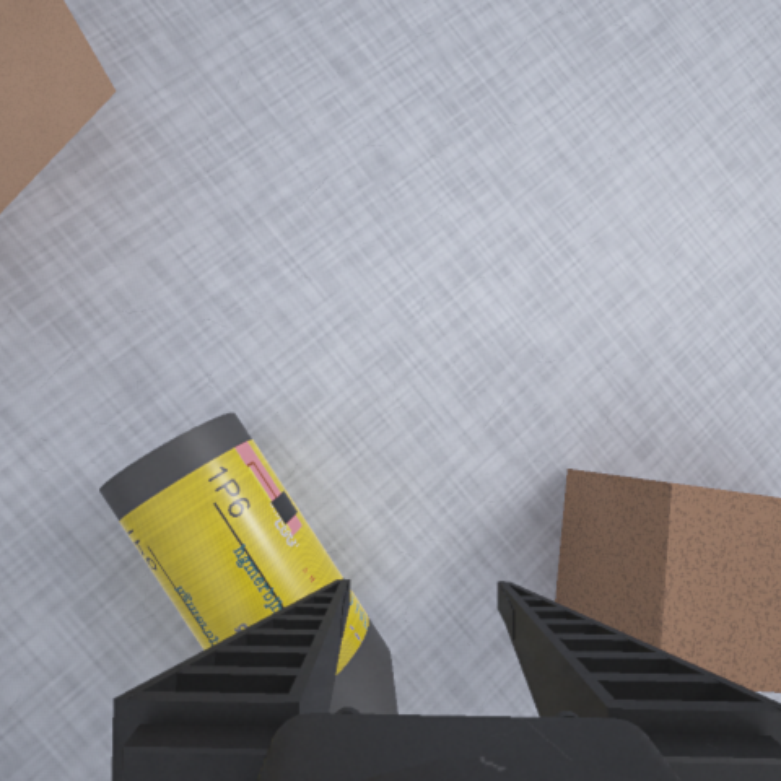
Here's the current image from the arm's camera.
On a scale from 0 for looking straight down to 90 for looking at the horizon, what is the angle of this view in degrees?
11

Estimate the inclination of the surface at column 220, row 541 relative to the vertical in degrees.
82

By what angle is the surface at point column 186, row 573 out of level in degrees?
25

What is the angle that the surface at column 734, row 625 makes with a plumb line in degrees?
90

